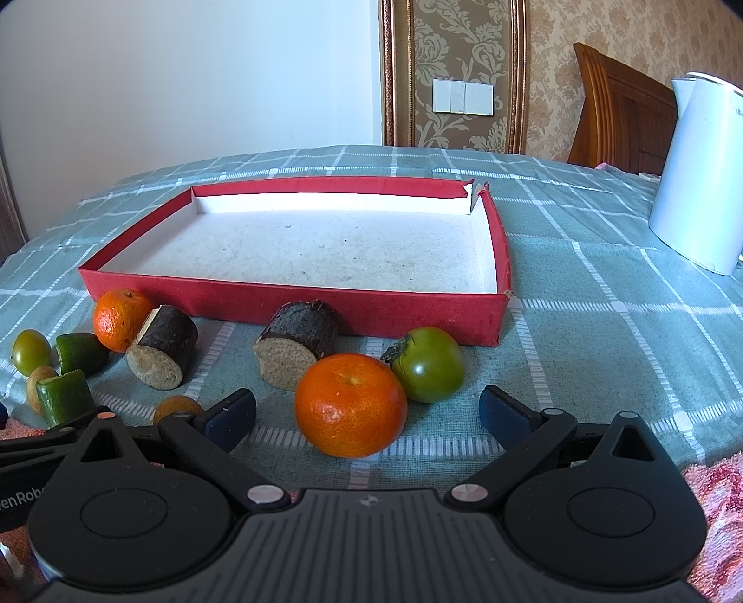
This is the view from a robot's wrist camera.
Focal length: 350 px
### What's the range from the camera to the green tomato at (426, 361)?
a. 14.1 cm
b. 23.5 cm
a

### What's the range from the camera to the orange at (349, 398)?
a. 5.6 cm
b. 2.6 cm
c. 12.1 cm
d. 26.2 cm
c

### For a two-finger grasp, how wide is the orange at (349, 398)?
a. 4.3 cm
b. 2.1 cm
a

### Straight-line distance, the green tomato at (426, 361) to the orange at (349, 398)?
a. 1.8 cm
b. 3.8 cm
b

